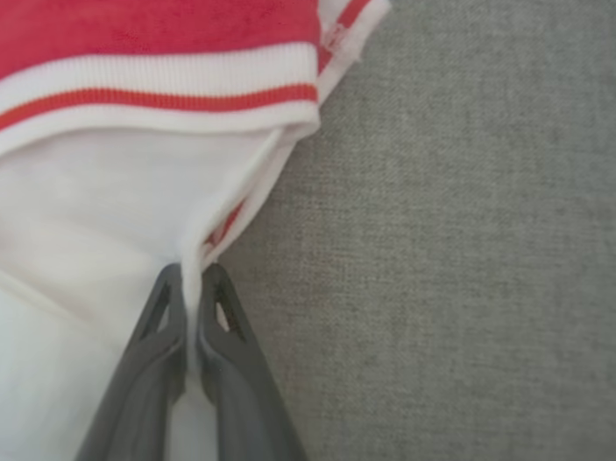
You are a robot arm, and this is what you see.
What is the depth value of point (x=154, y=245) (centimetres)? Tell me briefly. Its depth is about 9.0cm.
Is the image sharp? No, it's somewhat soft and blurry.
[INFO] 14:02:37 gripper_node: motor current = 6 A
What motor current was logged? The logged motor current was 6 A.
What is the true 3D distance from point (x=606, y=52) to point (x=399, y=220) (centimetres)? Tell me briefly. Straight line: 7.1cm.
How much further from the lens than the garment located at (x=43, y=206) is point (x=606, y=52) (centimetres)? Tell me briefly. Point (x=606, y=52) sits 3.9cm further back.
How far apart are the garment located at (x=43, y=206) and point (x=28, y=150) in real space, point to point (centimetres)? Tell me briefly. approx 1.3cm
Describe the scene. Dark gripper fingers are pinching the edge of a white and red piece of clothing. It has a ribbed white band with a red stripe. A plain grey woven surface lies beneath it.
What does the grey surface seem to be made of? It seems to be made of woven fabric.
